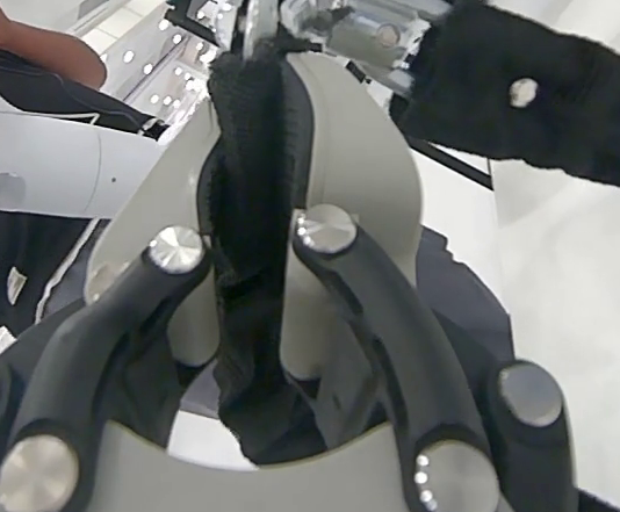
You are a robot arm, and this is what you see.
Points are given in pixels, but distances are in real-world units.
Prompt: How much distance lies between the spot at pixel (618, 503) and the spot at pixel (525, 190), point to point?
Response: 29.3cm.

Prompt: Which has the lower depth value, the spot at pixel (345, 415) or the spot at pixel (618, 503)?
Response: The spot at pixel (345, 415).

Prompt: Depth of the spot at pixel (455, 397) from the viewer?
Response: 7.1cm.

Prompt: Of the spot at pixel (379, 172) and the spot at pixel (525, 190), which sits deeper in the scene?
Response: The spot at pixel (525, 190).

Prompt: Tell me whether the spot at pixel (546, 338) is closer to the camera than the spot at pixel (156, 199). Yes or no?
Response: No.

